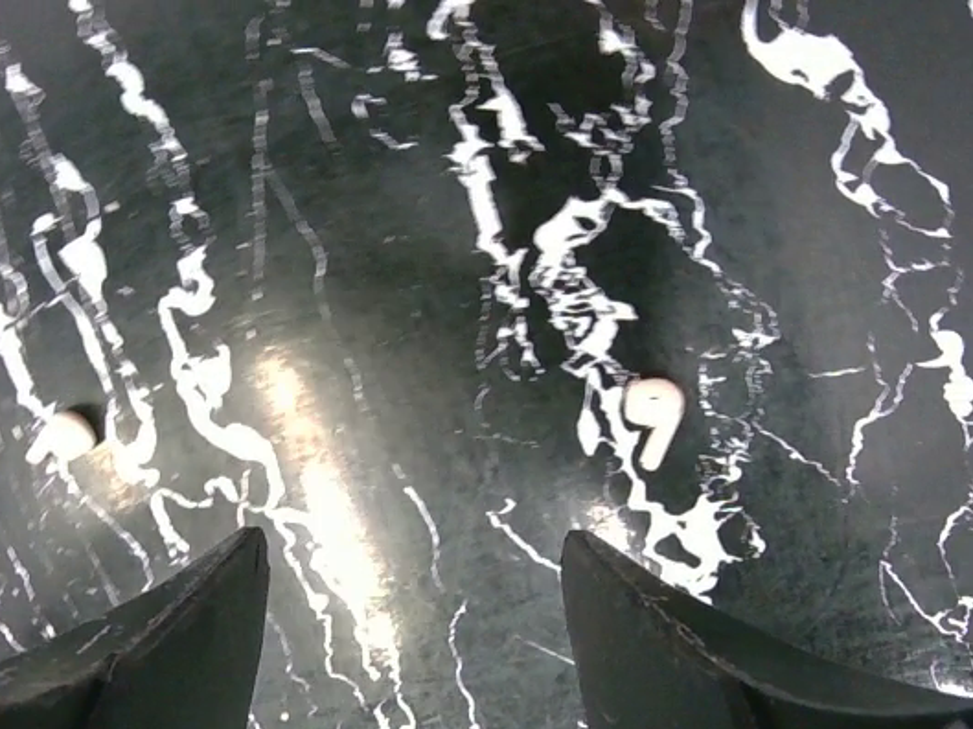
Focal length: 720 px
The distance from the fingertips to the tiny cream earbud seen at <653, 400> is 119 millimetres.
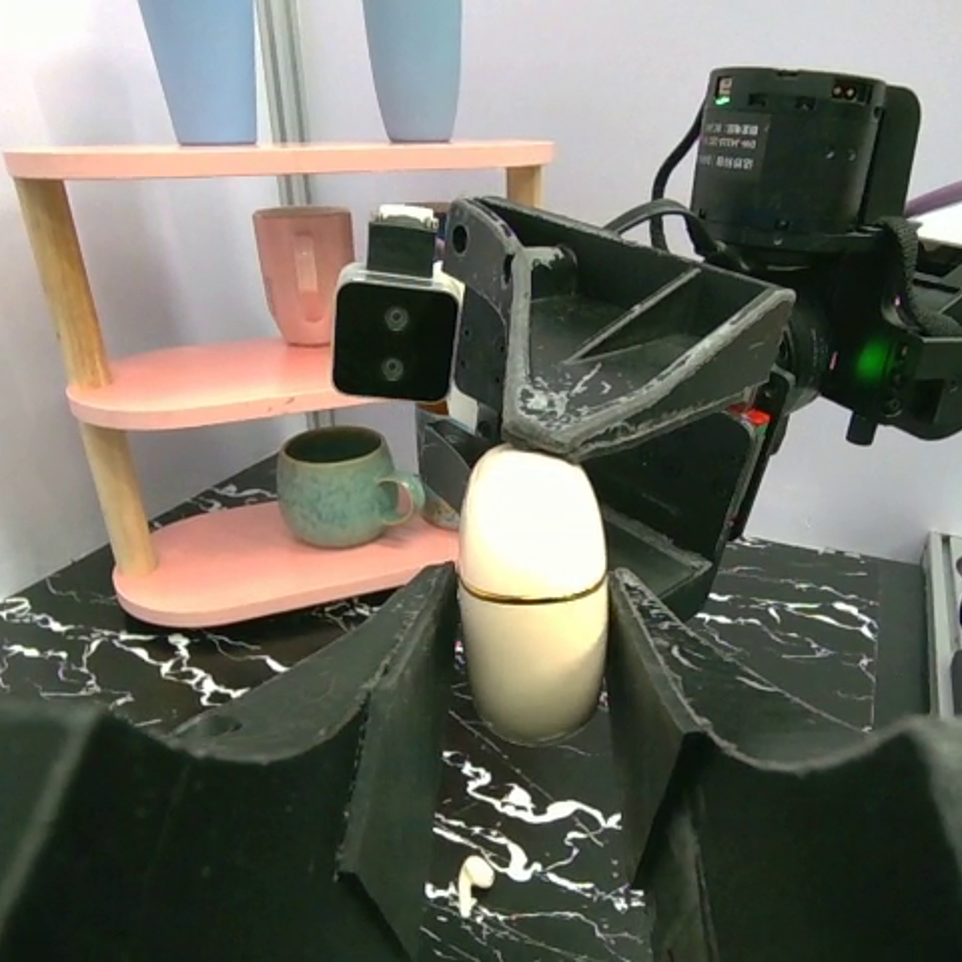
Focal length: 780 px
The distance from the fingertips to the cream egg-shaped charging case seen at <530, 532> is 38 millimetres.
